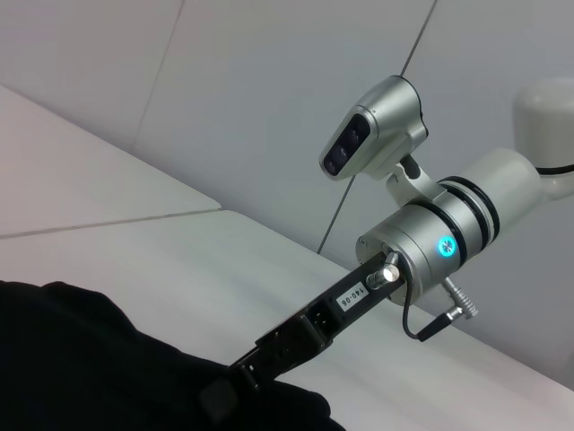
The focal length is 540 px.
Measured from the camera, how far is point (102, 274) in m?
0.479

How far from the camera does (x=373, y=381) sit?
50.5cm

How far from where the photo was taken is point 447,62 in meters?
0.763

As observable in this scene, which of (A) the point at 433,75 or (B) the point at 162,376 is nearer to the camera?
(B) the point at 162,376

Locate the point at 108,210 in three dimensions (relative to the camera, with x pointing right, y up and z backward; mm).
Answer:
(-197, 9, -631)

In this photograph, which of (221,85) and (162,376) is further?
(221,85)

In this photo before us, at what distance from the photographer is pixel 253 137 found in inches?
34.18

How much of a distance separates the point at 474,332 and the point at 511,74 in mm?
363

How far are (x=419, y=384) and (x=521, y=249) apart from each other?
0.323 metres

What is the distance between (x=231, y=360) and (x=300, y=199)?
1.487 ft

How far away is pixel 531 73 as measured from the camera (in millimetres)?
733

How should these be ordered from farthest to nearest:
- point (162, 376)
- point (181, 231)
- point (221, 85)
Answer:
point (221, 85) > point (181, 231) > point (162, 376)

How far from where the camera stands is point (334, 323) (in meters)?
0.347

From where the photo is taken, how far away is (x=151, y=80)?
0.907 metres

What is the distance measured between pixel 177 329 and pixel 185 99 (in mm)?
540

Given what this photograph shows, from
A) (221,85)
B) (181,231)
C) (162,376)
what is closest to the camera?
(162,376)

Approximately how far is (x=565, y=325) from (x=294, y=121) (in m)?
0.483

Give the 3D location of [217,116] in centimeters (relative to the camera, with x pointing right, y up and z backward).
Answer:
(-10.2, 16.5, -88.2)

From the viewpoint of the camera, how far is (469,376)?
61.9 cm

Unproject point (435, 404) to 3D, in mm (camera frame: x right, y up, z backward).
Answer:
(144, -173, -513)

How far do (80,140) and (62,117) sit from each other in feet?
0.432

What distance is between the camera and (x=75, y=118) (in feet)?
3.151
